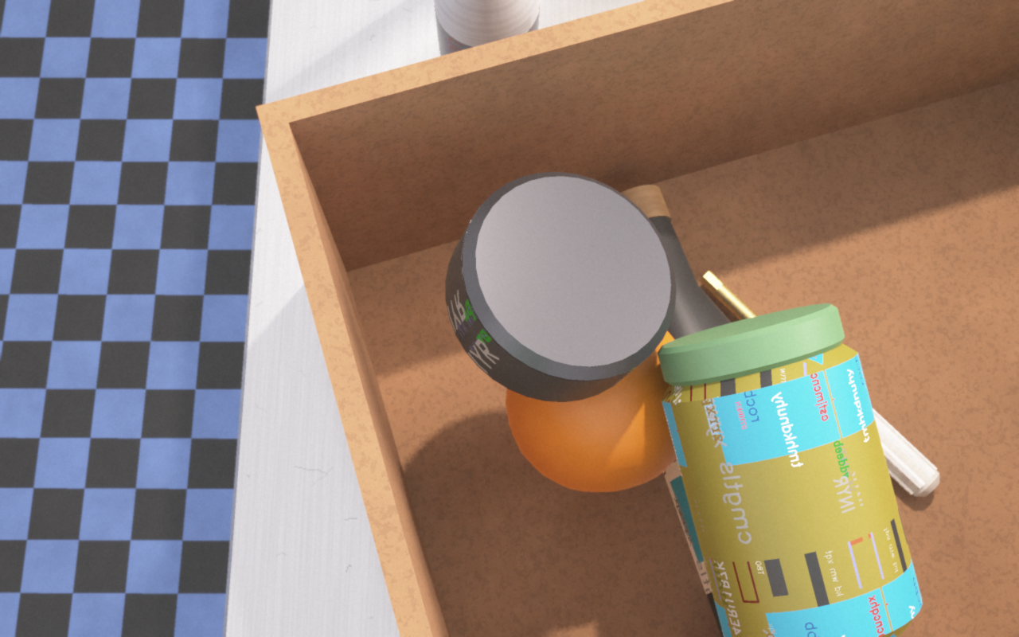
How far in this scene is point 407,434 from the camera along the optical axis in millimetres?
574

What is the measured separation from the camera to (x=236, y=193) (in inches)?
55.80

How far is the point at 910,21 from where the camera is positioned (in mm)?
524

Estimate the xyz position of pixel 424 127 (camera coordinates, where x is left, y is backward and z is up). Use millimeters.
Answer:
(35, -477, 78)

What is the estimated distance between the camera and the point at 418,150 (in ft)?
1.623

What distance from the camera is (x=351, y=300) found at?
0.550 meters

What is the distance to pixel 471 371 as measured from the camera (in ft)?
1.916

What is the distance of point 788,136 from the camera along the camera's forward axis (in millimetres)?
610

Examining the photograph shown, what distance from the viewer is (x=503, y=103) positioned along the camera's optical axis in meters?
0.479

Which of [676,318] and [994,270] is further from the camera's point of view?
[994,270]

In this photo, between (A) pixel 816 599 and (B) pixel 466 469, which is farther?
(B) pixel 466 469

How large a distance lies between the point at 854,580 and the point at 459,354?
0.240 metres

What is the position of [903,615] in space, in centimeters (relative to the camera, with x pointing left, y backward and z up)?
(-14.2, -41.9, -10.7)

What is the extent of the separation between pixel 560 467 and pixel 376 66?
0.274m

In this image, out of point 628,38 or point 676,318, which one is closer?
point 628,38

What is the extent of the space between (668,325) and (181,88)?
3.806 feet

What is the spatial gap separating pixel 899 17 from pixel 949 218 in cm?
13.6
